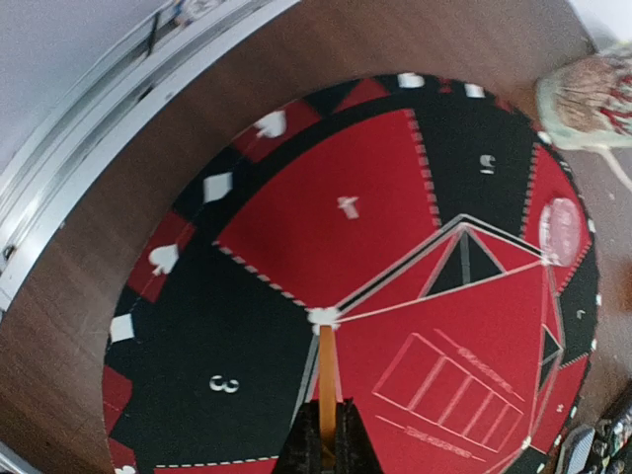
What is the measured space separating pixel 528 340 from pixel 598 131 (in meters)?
0.19

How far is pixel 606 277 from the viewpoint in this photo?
31.2cm

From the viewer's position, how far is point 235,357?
0.16 m

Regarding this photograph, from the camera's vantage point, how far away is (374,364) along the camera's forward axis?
0.19m

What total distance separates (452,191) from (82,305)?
221 mm

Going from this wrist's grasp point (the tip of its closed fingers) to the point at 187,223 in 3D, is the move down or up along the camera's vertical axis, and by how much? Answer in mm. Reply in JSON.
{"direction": "up", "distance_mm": 63}

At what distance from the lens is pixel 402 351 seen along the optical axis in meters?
0.19

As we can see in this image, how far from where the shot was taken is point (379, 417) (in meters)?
0.19

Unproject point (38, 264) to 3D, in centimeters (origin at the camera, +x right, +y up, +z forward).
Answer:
(-14.2, -0.9, 12.1)

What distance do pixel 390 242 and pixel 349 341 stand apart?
0.06 metres

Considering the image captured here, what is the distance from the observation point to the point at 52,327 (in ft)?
0.41

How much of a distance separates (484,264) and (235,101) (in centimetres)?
18.9

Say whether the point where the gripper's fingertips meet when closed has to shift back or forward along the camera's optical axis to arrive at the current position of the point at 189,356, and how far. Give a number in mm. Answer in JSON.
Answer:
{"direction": "forward", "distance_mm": 56}

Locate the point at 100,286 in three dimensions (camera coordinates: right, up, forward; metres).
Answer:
(-0.108, -0.019, 0.134)

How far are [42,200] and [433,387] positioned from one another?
0.857 ft

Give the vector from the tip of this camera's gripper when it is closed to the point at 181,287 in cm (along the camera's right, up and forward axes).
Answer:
(-7.0, 3.3, 5.4)

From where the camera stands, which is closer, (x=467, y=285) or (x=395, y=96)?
(x=395, y=96)

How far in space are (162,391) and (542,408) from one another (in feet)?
1.15

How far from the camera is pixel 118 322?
0.14 metres

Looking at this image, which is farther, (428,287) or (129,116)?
(428,287)

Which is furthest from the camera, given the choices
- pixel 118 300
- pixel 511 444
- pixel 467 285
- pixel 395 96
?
pixel 511 444

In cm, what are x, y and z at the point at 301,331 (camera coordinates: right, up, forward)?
(-1.3, -4.4, 17.0)

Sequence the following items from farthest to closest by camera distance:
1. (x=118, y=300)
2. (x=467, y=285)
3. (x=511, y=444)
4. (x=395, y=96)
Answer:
1. (x=511, y=444)
2. (x=467, y=285)
3. (x=395, y=96)
4. (x=118, y=300)

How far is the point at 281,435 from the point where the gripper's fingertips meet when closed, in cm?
9.9

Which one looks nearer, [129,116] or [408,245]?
[129,116]

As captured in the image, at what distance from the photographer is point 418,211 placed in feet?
0.63

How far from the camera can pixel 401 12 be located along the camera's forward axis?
0.18m
